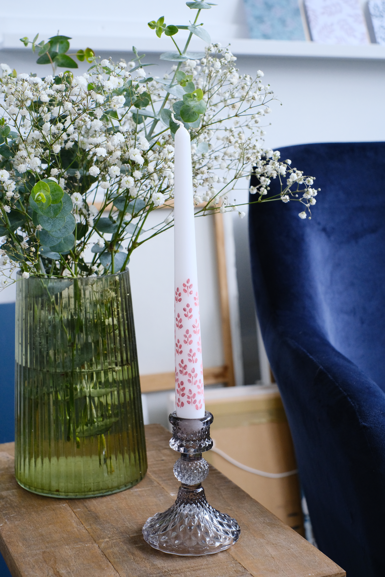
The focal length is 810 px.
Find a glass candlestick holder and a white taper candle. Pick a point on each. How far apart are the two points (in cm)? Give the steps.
Glass candlestick holder: pixel (191, 498), depth ≈ 71.7 cm
White taper candle: pixel (185, 286), depth ≈ 67.1 cm
Offset in the image plane ≈ 18.8 cm
Depth offset = 71.7 − 67.1 = 4.6 cm
Straight-line distance = √(offset in the image plane² + depth offset²) = √(18.8² + 4.6²) = 19.4 cm
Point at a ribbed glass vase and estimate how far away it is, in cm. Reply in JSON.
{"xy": [77, 386], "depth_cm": 77.0}
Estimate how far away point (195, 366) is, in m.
0.676
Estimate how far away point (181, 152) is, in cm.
65.4
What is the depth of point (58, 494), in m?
0.794
